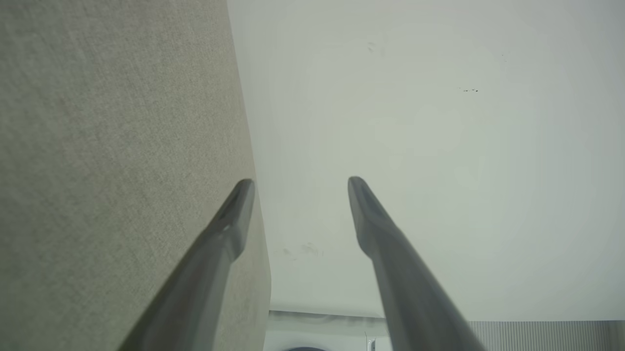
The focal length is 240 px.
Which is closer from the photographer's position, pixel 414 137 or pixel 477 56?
pixel 477 56

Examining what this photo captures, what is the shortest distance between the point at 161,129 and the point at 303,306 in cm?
120.9

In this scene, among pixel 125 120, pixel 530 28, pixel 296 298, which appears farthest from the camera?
pixel 296 298

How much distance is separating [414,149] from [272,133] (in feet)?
1.321

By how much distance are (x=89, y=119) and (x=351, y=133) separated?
1.907ft

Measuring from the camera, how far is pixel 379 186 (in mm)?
751

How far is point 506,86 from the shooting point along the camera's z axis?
57.3 cm

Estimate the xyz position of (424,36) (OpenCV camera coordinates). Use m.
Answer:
(0.252, -0.292, 0.521)

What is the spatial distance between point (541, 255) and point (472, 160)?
50.0 centimetres

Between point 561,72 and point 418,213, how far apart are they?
0.531 metres

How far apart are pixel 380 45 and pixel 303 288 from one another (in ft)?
3.346

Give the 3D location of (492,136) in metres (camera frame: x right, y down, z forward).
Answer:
(0.504, -0.088, 0.647)

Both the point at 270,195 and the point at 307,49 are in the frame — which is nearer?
the point at 307,49

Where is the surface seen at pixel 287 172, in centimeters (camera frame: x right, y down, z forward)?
(-7.2, 1.4, 73.3)

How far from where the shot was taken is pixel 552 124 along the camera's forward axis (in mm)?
621

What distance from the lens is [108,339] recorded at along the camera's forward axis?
0.466 ft

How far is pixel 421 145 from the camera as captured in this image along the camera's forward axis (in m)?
0.668

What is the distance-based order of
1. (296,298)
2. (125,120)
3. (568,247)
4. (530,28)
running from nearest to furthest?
(125,120), (530,28), (568,247), (296,298)

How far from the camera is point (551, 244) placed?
0.791 meters

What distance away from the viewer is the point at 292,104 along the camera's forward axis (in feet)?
2.015

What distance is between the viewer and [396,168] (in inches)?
28.08

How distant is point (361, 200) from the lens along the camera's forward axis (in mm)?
91

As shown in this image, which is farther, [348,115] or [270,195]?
[270,195]
